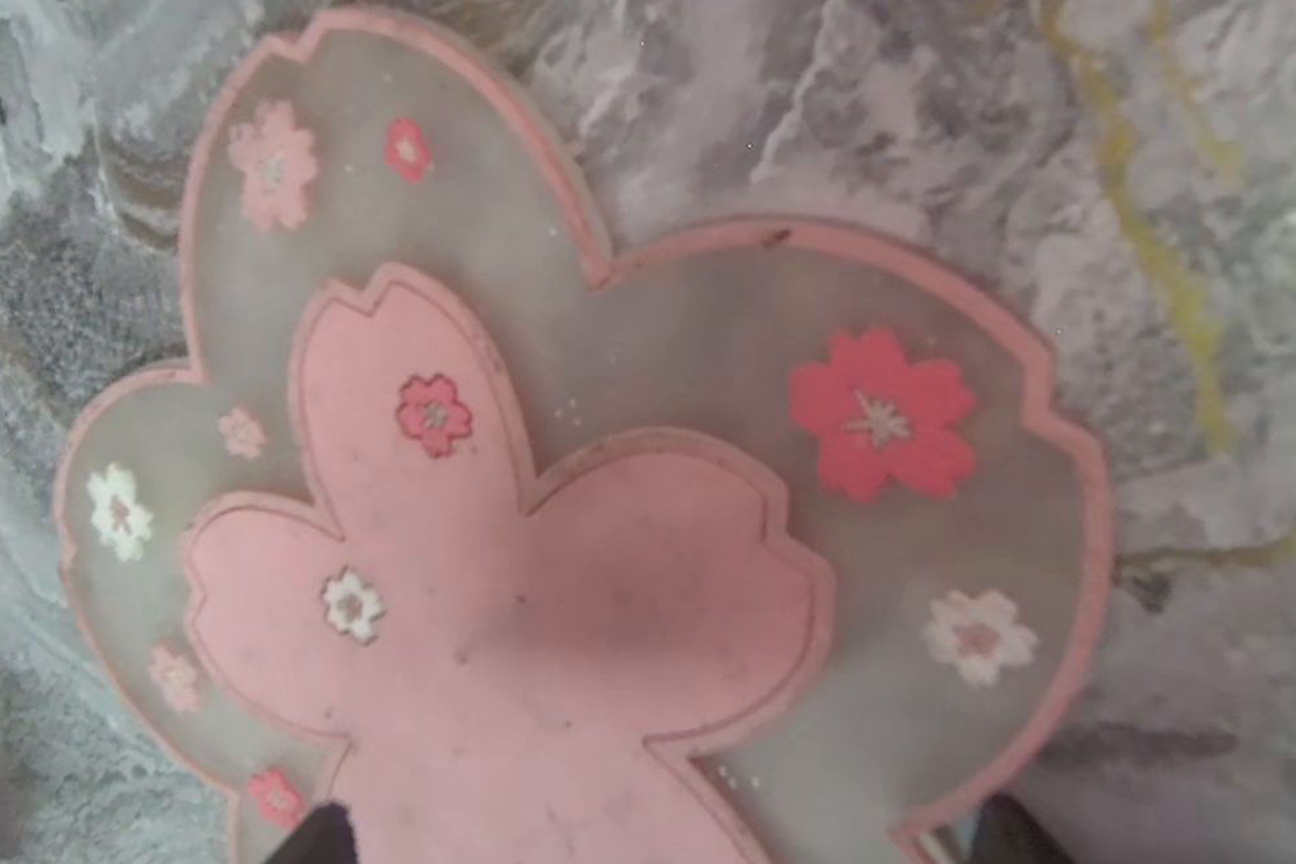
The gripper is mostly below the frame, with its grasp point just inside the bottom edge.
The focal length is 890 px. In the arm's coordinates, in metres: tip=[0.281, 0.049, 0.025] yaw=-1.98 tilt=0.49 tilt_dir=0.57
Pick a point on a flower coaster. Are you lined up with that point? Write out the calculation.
Flower coaster: pixel (600, 559)
Where the gripper would land: (698, 763)
Gap right in the image: about -0.012 m
Gap up in the image: about 0.023 m
Image right, in the arm's axes = (cos(yaw), sin(yaw)) = (cos(-1.98), sin(-1.98)) = (-0.398, -0.917)
Image up, in the arm's axes = (-sin(yaw), cos(yaw)) = (0.917, -0.398)
Move = gap right * image right + gap up * image up = -0.012 * (-0.398, -0.917) + 0.023 * (0.917, -0.398) = (0.026, 0.002) m
Target = tip + move = (0.281, 0.049) + (0.026, 0.002) = (0.307, 0.051) m
Length of the move = sqrt(0.026^2 + 0.002^2) = 0.026 m
Lined up (within 0.02 m)? 0.026 >= 0.02, so no
